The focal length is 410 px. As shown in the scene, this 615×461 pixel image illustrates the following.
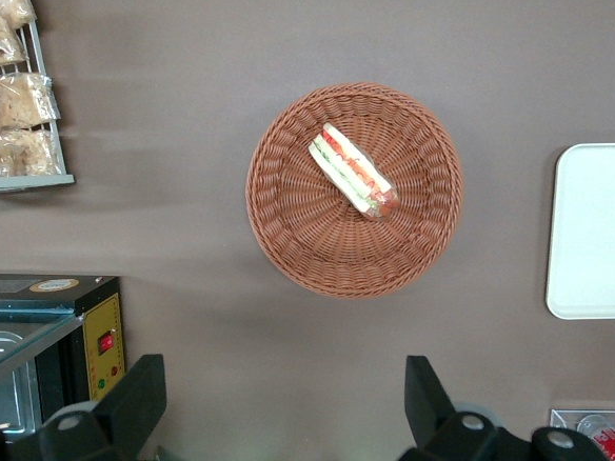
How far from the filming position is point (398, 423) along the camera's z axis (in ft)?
2.192

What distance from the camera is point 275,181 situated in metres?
0.591

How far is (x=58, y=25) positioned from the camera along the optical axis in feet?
1.933

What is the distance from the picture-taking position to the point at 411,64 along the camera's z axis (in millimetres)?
570

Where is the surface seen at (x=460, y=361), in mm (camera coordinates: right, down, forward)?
(245, 209, 643)

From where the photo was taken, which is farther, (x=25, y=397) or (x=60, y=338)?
(x=25, y=397)

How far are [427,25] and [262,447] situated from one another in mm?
708

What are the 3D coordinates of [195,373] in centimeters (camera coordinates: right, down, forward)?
(-18.3, 23.4, 67.3)

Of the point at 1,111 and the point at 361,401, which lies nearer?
the point at 1,111

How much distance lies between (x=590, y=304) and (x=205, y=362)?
61.2 cm

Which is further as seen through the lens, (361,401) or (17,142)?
(361,401)

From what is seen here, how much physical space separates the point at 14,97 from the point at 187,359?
1.493 feet

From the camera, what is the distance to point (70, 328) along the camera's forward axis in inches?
20.90

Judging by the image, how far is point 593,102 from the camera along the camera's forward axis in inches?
22.22

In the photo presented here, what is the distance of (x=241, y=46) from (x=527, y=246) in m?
0.512

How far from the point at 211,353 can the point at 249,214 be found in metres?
0.254

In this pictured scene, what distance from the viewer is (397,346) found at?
25.38 inches

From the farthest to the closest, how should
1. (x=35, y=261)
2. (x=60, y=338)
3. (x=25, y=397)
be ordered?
(x=35, y=261), (x=25, y=397), (x=60, y=338)

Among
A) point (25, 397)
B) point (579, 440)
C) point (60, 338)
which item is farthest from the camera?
point (25, 397)

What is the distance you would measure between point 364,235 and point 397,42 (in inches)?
10.85

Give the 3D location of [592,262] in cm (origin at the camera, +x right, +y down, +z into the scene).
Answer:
(43.1, 4.9, 60.2)

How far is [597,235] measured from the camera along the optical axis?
1.950 feet

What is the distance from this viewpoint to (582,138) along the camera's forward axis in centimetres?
57.3
